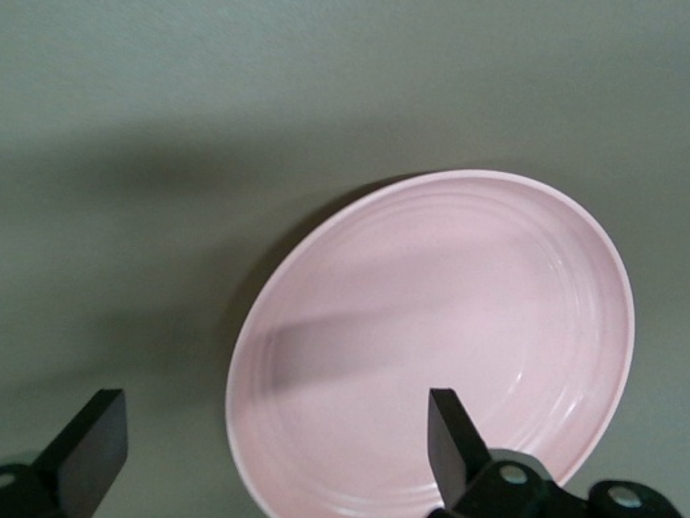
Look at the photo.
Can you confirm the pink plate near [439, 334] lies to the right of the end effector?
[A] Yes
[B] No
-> A
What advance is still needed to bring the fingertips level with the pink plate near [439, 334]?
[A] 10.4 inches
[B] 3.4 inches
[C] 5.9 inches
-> B
